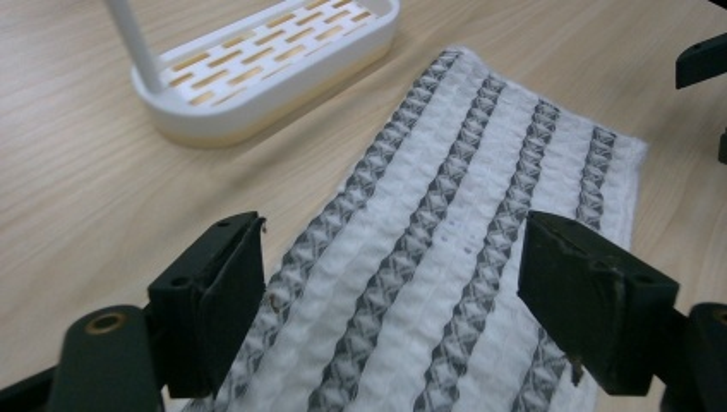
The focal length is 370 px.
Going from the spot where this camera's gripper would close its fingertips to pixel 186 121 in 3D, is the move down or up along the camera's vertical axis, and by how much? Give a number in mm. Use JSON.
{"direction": "up", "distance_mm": 47}

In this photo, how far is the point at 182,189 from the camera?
0.574ft

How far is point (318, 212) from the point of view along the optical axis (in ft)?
0.586

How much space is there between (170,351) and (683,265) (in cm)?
23.8

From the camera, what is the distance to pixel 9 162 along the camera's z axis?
0.558 feet

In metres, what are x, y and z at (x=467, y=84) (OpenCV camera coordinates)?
(0.067, -0.078, 0.240)

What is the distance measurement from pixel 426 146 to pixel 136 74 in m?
0.148

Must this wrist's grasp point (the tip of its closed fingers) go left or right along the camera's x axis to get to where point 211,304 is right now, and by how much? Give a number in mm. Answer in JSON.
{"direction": "left", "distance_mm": 38}

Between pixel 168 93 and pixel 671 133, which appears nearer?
pixel 168 93

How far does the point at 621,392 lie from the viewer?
68 mm

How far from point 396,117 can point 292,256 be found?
10.3 cm

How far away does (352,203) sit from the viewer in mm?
183

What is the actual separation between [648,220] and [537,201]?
6.9 centimetres

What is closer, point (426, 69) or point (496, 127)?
point (496, 127)

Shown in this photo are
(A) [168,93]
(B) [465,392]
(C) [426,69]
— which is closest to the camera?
(B) [465,392]

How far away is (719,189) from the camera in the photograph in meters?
0.224

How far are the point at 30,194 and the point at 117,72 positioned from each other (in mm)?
83

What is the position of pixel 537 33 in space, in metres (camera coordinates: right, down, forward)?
(0.135, -0.134, 0.286)

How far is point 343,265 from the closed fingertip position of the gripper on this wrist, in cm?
5.9

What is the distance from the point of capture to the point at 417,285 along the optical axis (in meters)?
0.164

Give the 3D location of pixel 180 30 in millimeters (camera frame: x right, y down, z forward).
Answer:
(-114, -110, 231)

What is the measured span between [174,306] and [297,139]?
0.477 feet

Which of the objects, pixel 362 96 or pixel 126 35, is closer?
pixel 126 35

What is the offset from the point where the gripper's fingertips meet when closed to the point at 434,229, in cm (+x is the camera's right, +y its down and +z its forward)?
(2.4, 0.3, 6.5)

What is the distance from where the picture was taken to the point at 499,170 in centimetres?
20.3

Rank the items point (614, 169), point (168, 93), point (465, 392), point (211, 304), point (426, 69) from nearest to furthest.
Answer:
point (211, 304), point (465, 392), point (168, 93), point (614, 169), point (426, 69)

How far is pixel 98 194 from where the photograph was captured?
16.8cm
